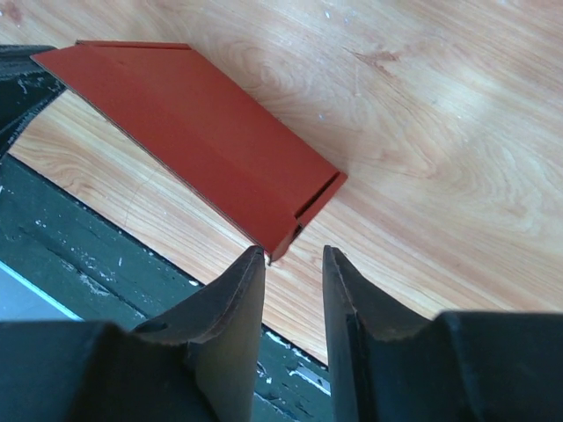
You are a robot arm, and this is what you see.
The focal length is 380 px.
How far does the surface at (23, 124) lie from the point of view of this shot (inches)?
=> 6.7 in
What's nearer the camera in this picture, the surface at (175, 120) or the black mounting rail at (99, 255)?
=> the surface at (175, 120)
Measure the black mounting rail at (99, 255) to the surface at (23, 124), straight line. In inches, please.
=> 7.1 in
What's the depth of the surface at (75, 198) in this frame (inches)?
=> 12.6 in
